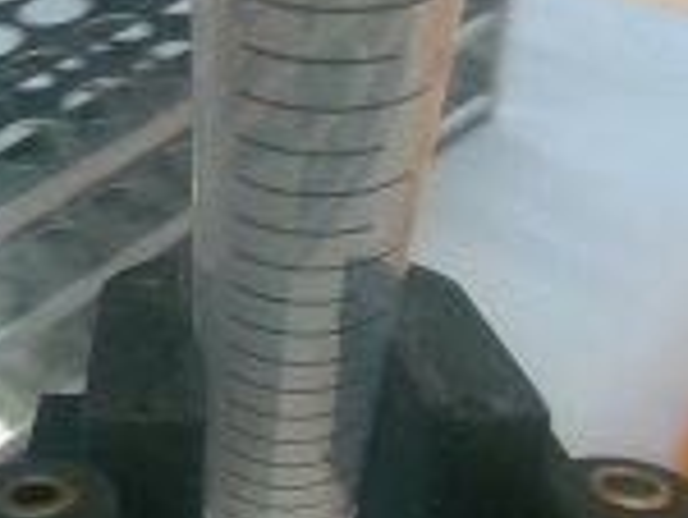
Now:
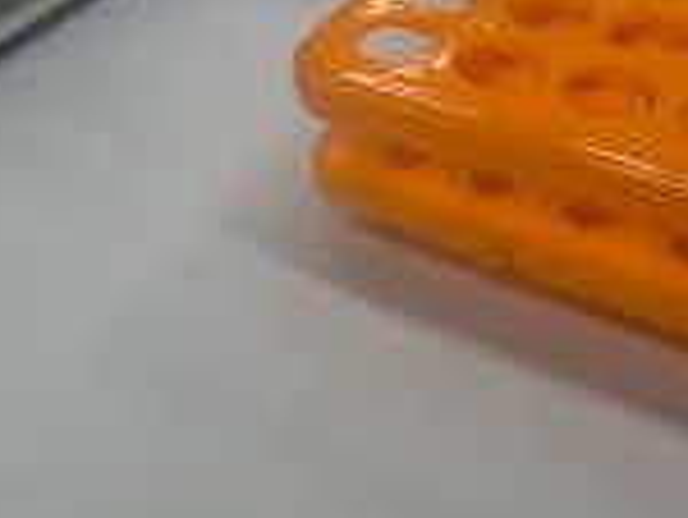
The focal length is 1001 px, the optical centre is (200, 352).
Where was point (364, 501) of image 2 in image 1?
out of view
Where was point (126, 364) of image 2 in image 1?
out of view
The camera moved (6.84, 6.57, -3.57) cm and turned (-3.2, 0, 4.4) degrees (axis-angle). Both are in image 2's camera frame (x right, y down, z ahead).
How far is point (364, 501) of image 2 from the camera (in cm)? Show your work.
In image 1: out of view, so can't triangulate
Depth by eye ~ 19.1 cm
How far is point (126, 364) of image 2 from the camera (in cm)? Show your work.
In image 1: out of view, so can't triangulate
Depth by eye ~ 22.4 cm
